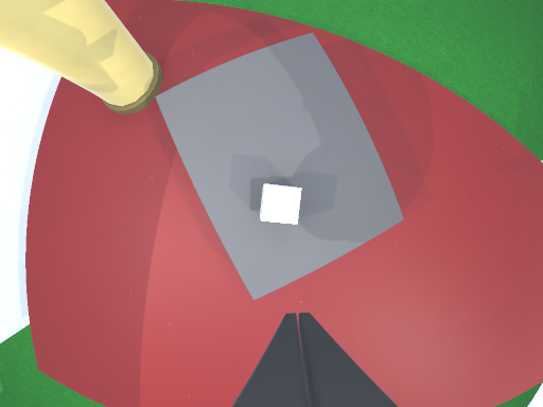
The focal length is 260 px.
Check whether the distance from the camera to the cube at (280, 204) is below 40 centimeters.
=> yes
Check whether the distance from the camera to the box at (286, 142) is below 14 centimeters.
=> no
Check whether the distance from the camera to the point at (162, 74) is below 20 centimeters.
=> no
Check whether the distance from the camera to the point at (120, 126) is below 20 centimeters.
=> no
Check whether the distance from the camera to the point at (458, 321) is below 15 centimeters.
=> no
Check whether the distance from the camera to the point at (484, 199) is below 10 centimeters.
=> no
